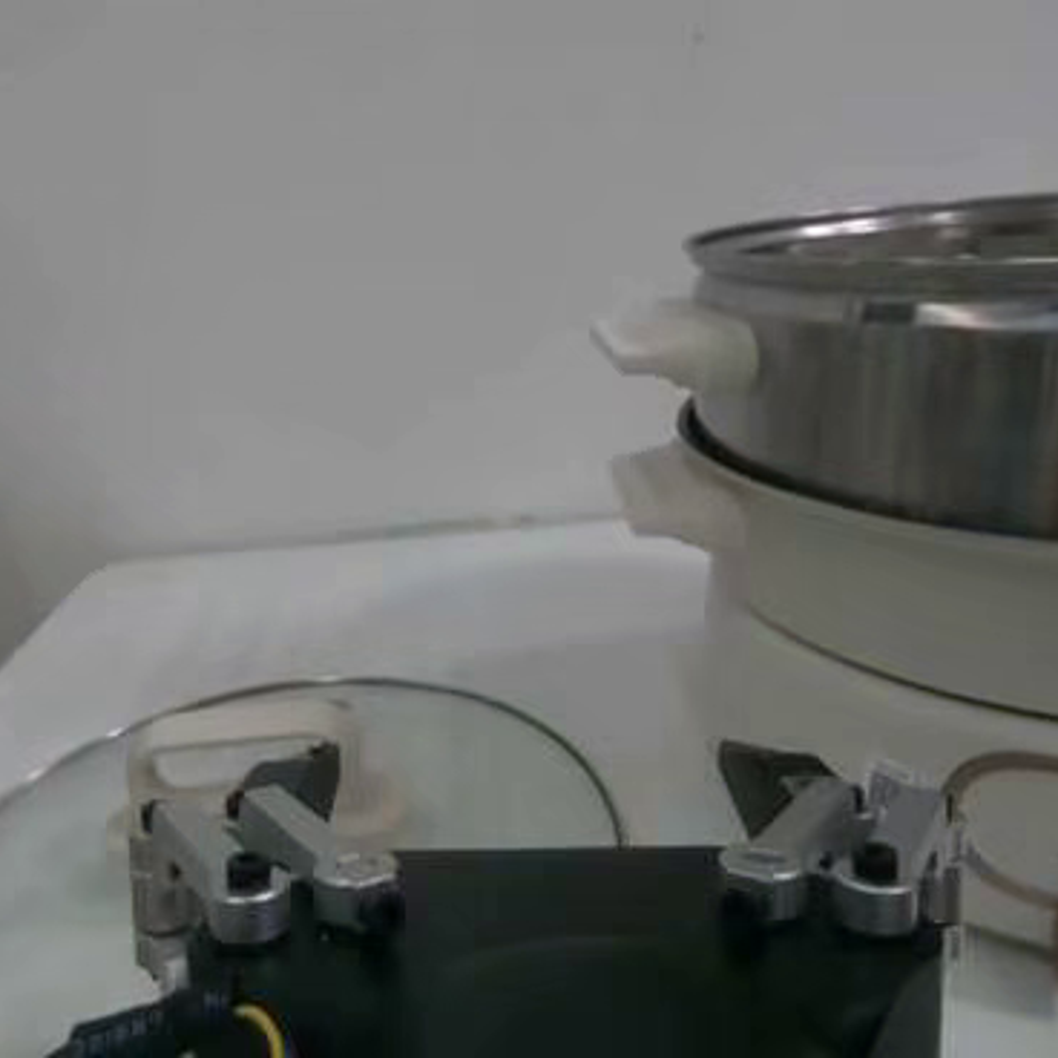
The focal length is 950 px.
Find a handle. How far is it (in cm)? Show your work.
Pixel: (668, 340)
Edge pixels: (599, 345), (757, 345)
Span in pixels = 757 - 599 = 158 px
Real span ≈ 5.3 cm
Depth = focal length × real span / span in pixels = 950 × 5.3 / 158 = 31.9 cm
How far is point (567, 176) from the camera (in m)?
0.633
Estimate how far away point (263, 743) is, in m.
0.348
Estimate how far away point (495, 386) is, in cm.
68.5
